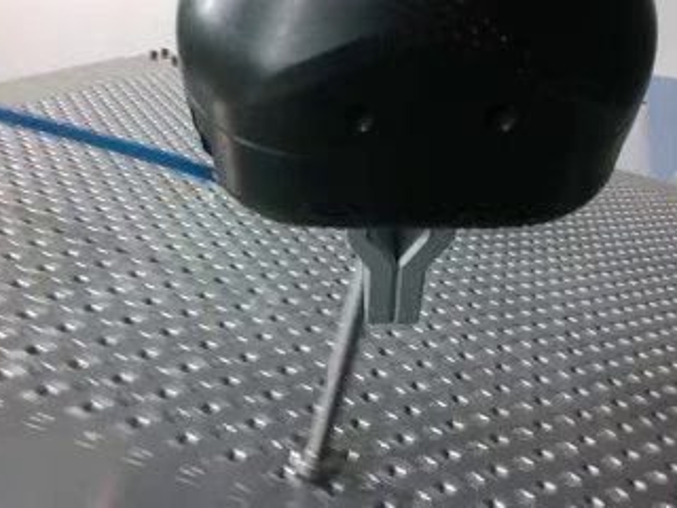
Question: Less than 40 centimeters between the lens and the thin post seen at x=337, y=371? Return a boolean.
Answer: true

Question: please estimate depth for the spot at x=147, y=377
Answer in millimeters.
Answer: 276 millimeters

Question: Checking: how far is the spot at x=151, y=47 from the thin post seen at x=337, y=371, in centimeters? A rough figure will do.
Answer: 125 centimeters

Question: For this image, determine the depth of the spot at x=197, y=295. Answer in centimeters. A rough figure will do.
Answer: 34 centimeters

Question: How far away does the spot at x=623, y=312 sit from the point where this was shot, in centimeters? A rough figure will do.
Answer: 42 centimeters

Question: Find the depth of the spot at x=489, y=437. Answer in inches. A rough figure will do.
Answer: 11 inches

